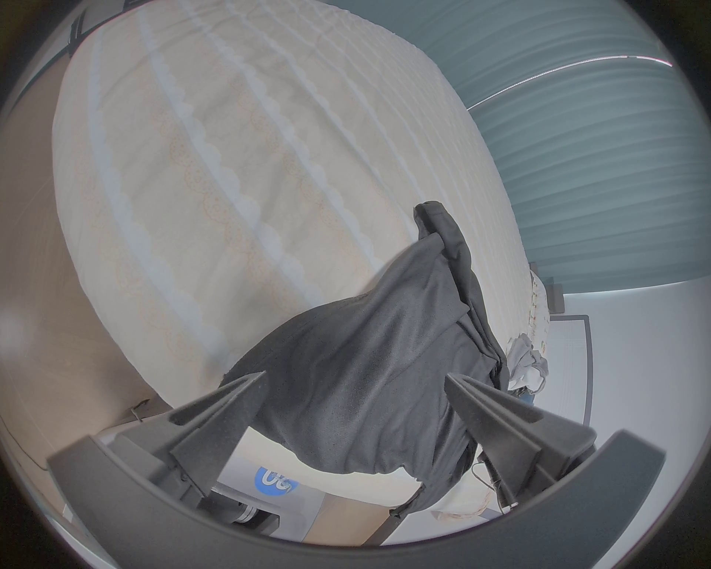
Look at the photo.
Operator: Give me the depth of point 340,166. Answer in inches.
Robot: Point 340,166 appears at a camera distance of 7.0in.
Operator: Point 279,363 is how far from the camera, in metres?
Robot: The distance from the camera to point 279,363 is 0.123m.
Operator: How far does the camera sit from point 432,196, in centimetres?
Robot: The distance between the lens and point 432,196 is 28.1cm.
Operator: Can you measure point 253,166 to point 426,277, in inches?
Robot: The 3D distance between point 253,166 and point 426,277 comes to 8.7in.
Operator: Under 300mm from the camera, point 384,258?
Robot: Yes
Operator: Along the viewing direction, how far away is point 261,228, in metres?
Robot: The camera sees point 261,228 at a depth of 0.133m.
